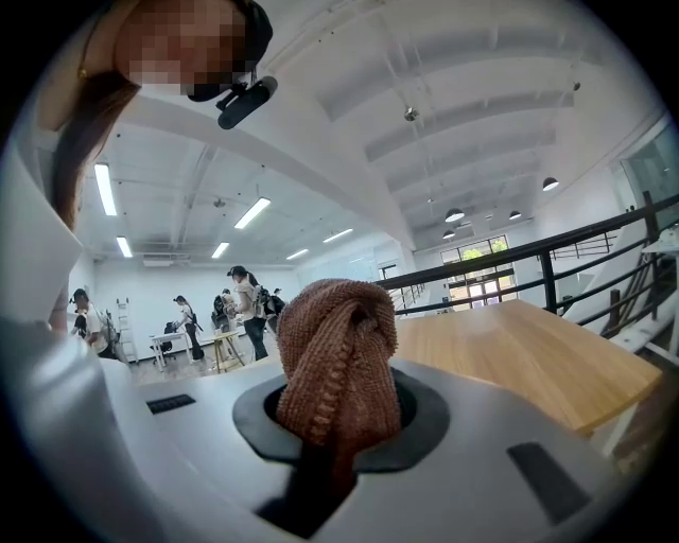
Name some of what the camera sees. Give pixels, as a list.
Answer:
- dark railing [511,251]

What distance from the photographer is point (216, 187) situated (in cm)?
280.5

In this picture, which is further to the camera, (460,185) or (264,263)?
(264,263)

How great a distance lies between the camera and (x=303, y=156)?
4.292 feet

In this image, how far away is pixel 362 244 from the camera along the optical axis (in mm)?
6602

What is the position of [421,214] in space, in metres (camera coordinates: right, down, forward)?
(3.274, -2.484, 6.101)

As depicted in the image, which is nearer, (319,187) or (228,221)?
(319,187)

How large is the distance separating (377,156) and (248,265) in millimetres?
6229

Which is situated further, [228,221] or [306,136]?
[228,221]

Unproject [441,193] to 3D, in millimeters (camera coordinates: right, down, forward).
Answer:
(3429, -2810, 4735)

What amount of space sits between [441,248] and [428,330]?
730.5 centimetres

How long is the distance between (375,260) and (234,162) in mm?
5543

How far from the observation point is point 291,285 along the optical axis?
7030mm

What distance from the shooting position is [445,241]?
21.235 feet

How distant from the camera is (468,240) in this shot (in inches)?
230.13

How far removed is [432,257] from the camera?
685.5 cm

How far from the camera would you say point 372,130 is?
2.51 metres

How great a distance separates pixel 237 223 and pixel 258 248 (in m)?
3.62
